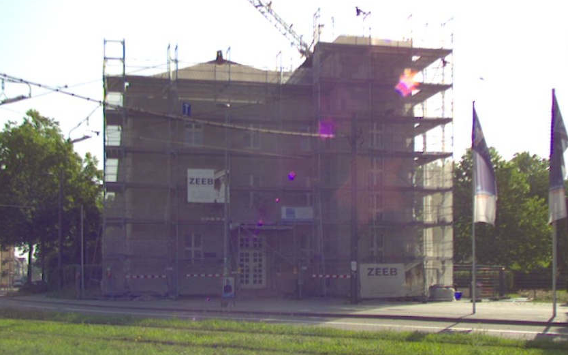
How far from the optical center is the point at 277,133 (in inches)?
1672

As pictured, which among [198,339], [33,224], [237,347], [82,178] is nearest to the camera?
[237,347]

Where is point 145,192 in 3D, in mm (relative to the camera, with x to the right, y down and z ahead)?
(-7994, 797, 38690)

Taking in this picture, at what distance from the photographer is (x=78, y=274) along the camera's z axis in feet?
127

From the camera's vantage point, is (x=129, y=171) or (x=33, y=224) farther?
(x=33, y=224)

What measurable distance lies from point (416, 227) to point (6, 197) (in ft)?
131

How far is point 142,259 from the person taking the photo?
39.1 meters

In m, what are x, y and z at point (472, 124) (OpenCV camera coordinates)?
(6.26, -1.67, 23.93)

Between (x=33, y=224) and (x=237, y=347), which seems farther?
(x=33, y=224)

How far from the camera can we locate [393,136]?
140ft

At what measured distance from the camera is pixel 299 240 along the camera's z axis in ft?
137

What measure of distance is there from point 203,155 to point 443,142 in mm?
14484

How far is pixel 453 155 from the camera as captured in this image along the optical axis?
137ft

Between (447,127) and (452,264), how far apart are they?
801 cm

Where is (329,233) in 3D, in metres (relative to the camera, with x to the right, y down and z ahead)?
(2.72, 3.37, 42.26)

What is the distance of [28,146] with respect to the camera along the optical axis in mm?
61708

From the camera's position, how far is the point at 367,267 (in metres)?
41.1

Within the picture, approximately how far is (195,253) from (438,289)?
14188mm

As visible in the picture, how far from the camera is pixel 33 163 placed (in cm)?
6304

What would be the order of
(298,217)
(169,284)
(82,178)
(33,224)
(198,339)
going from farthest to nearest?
1. (82,178)
2. (33,224)
3. (298,217)
4. (169,284)
5. (198,339)

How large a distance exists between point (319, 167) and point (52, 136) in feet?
127

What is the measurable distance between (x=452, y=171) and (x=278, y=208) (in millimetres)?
10459
